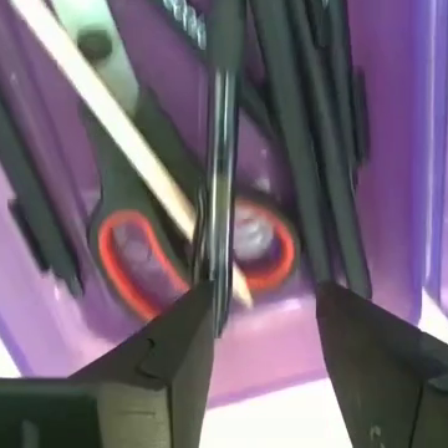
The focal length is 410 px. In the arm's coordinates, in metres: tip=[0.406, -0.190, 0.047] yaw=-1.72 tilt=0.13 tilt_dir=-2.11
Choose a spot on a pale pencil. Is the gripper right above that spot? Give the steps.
Pale pencil: pixel (108, 118)
Spot straight below the gripper: (243, 233)
Offset right in the image ~ -0.043 m
Offset up in the image ~ 0.041 m
Image right, in the arm's axes = (cos(yaw), sin(yaw)) = (cos(-1.72), sin(-1.72)) = (-0.149, -0.989)
Image up, in the arm's axes = (-sin(yaw), cos(yaw)) = (0.989, -0.149)
Move = offset right * image right + offset up * image up = -0.043 * (-0.149, -0.989) + 0.041 * (0.989, -0.149) = (0.047, 0.036) m
Target = tip + move = (0.406, -0.190) + (0.047, 0.036) = (0.453, -0.154) m
Length of the move = sqrt(0.047**2 + 0.036**2) = 0.059 m
Lined up (within 0.02 m)? 0.059 >= 0.02, so no
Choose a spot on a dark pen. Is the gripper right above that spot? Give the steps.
Dark pen: pixel (223, 148)
Spot straight below the gripper: (243, 233)
Offset right in the image ~ -0.009 m
Offset up in the image ~ 0.033 m
Image right, in the arm's axes = (cos(yaw), sin(yaw)) = (cos(-1.72), sin(-1.72)) = (-0.149, -0.989)
Image up, in the arm's axes = (-sin(yaw), cos(yaw)) = (0.989, -0.149)
Move = offset right * image right + offset up * image up = -0.009 * (-0.149, -0.989) + 0.033 * (0.989, -0.149) = (0.034, 0.004) m
Target = tip + move = (0.406, -0.190) + (0.034, 0.004) = (0.440, -0.186) m
Length of the move = sqrt(0.034**2 + 0.004**2) = 0.034 m
Lined up (within 0.02 m)? 0.034 >= 0.02, so no
